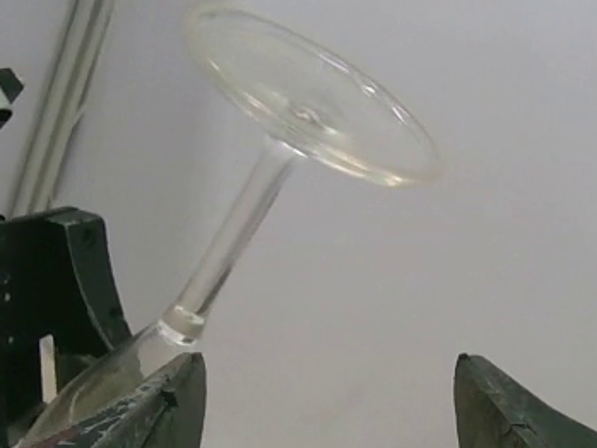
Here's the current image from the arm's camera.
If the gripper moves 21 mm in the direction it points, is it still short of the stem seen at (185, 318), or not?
Yes.
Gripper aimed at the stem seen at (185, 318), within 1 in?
No.
